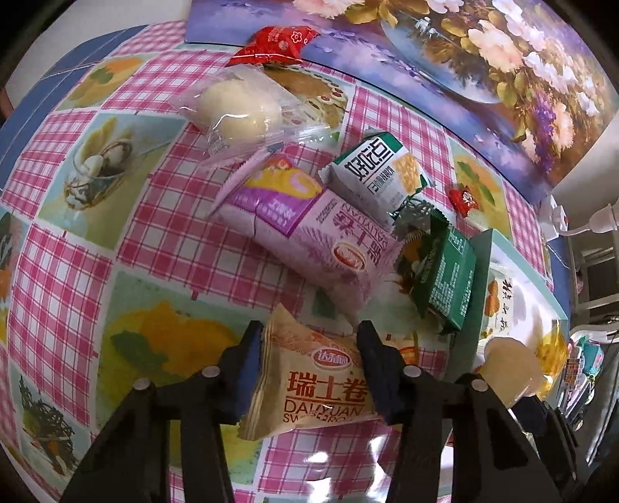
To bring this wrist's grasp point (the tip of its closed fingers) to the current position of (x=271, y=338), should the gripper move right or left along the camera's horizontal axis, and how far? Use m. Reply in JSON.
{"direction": "left", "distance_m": 0.018}

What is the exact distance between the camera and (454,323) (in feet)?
0.437

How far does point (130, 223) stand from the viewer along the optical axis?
12.1 cm

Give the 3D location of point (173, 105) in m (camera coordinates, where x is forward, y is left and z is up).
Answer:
(0.147, 0.118, 0.140)

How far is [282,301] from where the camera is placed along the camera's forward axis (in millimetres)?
135

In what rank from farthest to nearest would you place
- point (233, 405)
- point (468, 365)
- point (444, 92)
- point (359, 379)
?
point (444, 92), point (468, 365), point (359, 379), point (233, 405)

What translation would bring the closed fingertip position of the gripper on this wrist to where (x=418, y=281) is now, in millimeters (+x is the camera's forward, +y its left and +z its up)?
(22, -76, 23)

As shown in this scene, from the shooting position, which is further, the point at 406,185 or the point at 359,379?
the point at 406,185

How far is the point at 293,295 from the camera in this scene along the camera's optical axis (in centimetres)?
13.8

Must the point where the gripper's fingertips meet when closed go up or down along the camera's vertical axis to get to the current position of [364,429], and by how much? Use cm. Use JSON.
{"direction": "down", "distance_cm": 7.4}

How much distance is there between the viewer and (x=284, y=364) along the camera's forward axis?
9.8 centimetres

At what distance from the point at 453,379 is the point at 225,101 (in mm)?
243

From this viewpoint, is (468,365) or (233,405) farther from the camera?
(468,365)

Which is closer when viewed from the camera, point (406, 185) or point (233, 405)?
point (233, 405)

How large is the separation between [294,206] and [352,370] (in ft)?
0.263

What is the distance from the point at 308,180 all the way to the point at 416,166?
0.093 meters

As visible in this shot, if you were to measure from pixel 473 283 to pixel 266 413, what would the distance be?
17.5 cm

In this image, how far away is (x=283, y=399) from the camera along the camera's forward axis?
9.1 centimetres

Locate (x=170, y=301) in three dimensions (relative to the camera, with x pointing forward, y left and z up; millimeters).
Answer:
(119, 79, -20)

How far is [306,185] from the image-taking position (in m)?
0.115

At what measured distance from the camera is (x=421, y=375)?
7.4 cm

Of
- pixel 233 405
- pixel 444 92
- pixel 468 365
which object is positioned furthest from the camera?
pixel 444 92

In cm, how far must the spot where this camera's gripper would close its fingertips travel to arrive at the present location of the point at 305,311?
1.1

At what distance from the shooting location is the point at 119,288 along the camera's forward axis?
11.1 centimetres

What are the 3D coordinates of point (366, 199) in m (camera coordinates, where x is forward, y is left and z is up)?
(0.139, -0.035, 0.041)

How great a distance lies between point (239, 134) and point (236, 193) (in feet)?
0.156

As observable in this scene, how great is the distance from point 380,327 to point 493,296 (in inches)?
4.29
